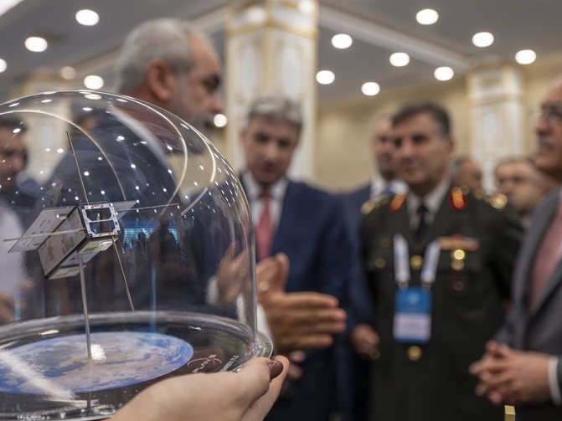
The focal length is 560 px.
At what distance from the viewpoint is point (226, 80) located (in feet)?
19.2

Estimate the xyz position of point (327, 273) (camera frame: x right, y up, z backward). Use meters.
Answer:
(0.18, -0.23, -2.11)

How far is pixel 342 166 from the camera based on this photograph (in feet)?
17.1

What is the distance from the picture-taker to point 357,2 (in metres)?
3.94

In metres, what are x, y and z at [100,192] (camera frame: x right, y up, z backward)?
(-0.26, 0.03, -0.82)

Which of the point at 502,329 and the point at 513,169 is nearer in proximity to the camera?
the point at 502,329

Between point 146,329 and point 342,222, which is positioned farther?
point 342,222

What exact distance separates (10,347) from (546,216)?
1.39 metres

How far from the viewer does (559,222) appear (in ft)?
4.91

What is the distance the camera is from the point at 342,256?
2139mm

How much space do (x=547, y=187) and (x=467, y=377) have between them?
2.66m

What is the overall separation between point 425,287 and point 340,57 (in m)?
2.73

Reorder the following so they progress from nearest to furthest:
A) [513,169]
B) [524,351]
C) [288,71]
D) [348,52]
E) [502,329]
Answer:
1. [524,351]
2. [502,329]
3. [348,52]
4. [513,169]
5. [288,71]

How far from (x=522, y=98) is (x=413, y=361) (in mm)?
2063

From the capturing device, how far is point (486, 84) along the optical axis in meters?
3.21

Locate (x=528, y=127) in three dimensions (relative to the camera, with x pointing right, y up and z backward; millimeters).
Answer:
(2955, 993, -6536)

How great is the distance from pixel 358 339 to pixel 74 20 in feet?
5.29

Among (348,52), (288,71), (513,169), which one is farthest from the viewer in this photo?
(288,71)

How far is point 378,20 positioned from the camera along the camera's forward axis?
363cm

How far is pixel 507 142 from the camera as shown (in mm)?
7339

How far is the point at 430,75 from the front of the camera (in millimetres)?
3734

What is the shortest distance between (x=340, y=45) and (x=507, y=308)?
292 centimetres

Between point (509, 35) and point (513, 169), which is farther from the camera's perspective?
point (513, 169)
